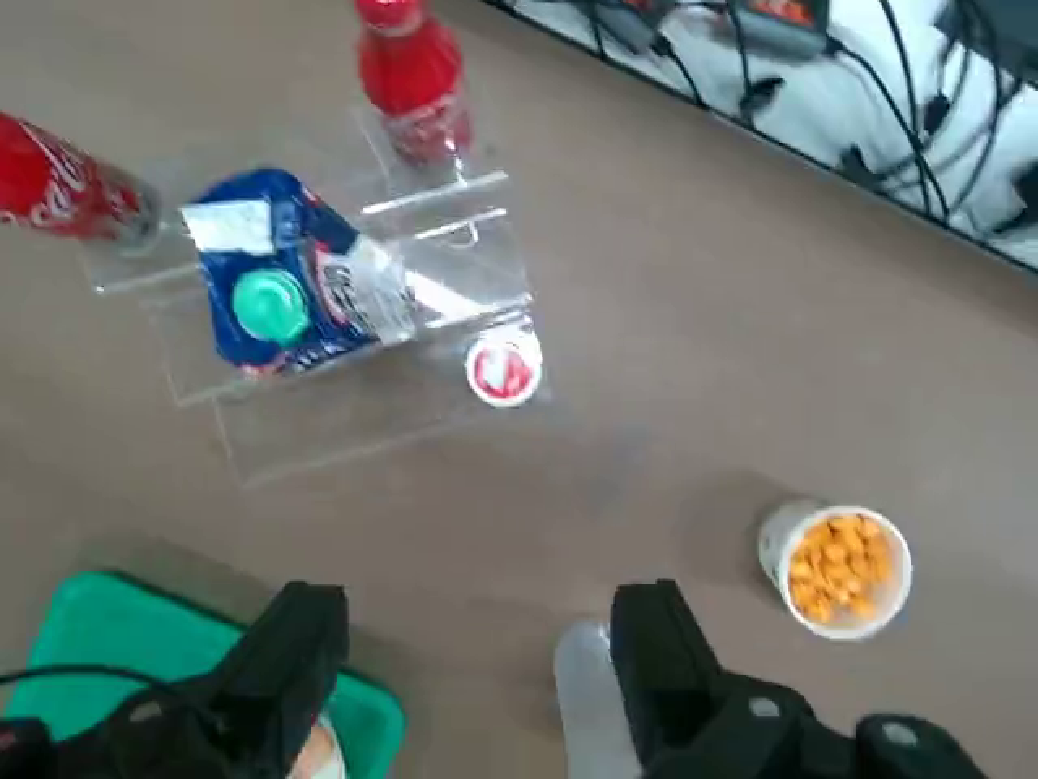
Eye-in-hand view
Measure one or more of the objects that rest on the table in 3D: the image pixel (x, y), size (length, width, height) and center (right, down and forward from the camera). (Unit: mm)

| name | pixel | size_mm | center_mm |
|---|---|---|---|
| white cup | [785, 528] | [121, 116, 68] | [281, 158, 570] |

